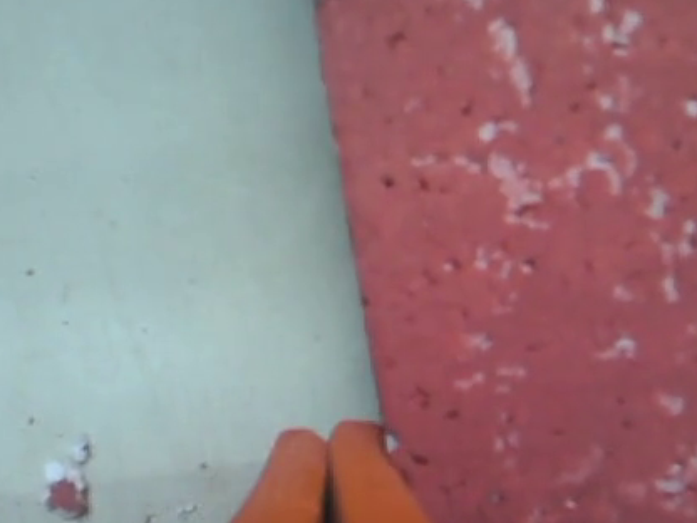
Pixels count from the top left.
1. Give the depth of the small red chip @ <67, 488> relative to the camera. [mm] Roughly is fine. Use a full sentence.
The small red chip @ <67, 488> sits 157 mm from the camera.
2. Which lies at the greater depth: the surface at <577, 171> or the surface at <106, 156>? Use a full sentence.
Of the surface at <577, 171> and the surface at <106, 156>, the more distant from the viewpoint is the surface at <106, 156>.
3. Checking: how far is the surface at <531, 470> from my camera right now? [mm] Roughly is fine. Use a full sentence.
From the viewpoint of this photo, the surface at <531, 470> is 107 mm away.
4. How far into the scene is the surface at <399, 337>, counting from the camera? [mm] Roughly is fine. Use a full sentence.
The depth at the surface at <399, 337> is 106 mm.
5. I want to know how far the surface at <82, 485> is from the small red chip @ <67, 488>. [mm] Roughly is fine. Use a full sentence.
The surface at <82, 485> and the small red chip @ <67, 488> are 3 mm apart.
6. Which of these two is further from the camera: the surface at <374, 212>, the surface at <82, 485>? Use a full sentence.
Of the surface at <374, 212> and the surface at <82, 485>, the one farther from the camera is the surface at <82, 485>.
